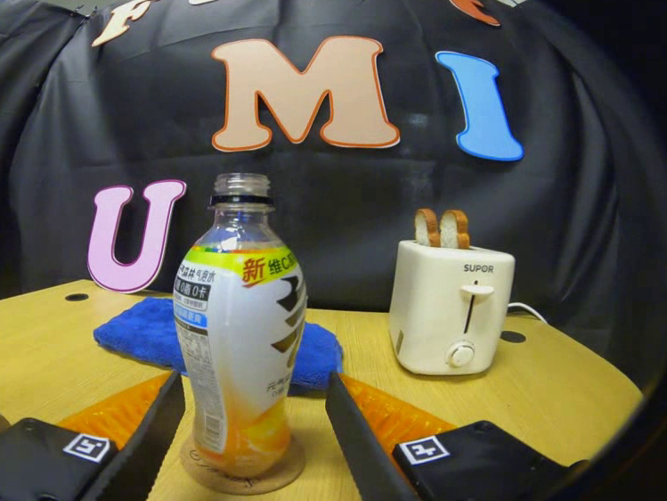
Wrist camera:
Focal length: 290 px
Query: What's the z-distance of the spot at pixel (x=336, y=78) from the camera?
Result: 44.0 cm
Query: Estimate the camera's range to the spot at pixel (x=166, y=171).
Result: 50.3 cm
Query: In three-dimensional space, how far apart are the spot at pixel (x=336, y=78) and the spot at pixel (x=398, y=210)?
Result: 29.6 cm
